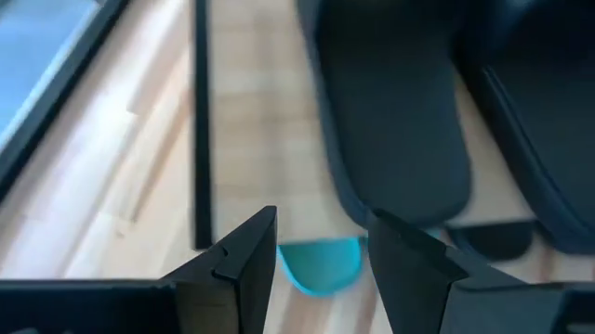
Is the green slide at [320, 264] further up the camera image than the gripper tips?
Nope.
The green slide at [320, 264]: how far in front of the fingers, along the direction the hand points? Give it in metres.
The green slide at [320, 264]: 0.162 m.
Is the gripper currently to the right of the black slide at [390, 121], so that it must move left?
Nope.
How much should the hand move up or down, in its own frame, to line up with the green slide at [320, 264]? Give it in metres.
You'd move 0.143 m down.
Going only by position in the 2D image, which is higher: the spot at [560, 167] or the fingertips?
The spot at [560, 167] is higher in the 2D image.
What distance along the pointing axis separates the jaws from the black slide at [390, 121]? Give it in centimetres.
About 11.0 cm.
